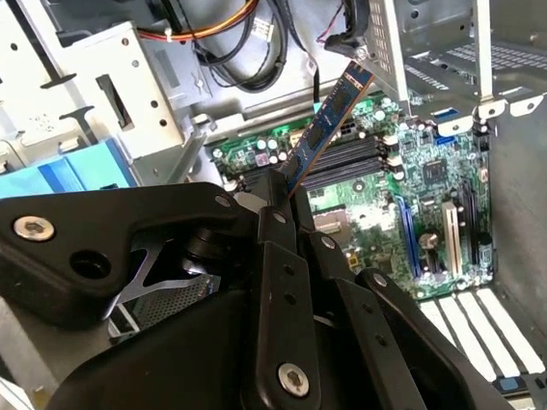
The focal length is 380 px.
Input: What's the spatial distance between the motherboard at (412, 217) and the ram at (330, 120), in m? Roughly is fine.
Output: 0.28
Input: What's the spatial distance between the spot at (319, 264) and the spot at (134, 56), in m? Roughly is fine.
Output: 0.14
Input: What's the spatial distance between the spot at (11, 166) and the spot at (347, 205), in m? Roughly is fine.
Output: 0.28
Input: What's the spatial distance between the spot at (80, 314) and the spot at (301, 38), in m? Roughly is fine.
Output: 0.30
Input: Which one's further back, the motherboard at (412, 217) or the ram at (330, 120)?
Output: motherboard
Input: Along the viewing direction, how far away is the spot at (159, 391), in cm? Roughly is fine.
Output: 6
